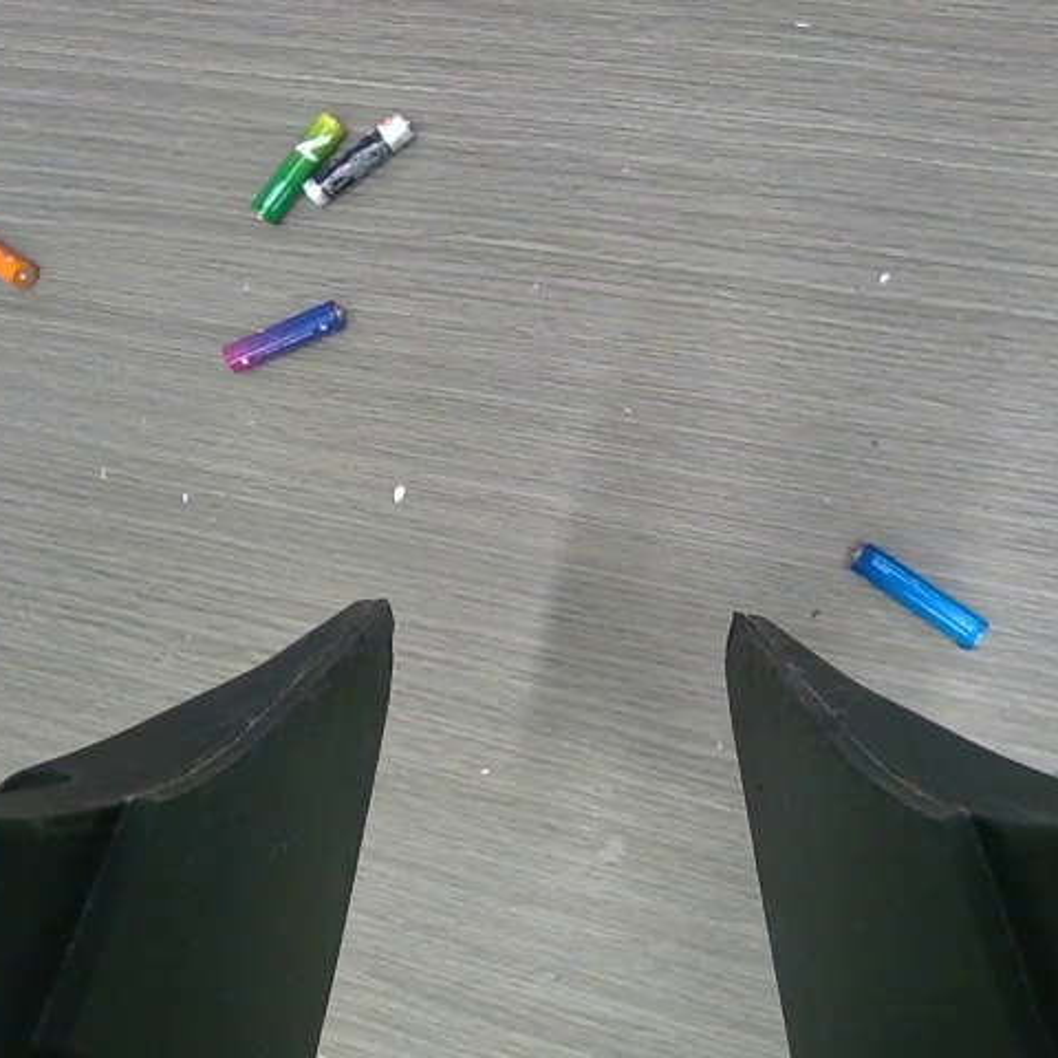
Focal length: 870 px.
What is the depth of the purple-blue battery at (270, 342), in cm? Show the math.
Real size ≈ 4.5 cm
Edge pixels: (225, 363), (342, 311)
Size in pixels = √((342 − 225)² + (363 − 311)²) = 128 px
Depth = focal length × real size / size in pixels = 870 × 4.5 / 128 = 30.6 cm
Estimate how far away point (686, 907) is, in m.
0.268
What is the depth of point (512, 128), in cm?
29.6
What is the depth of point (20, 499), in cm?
31.6
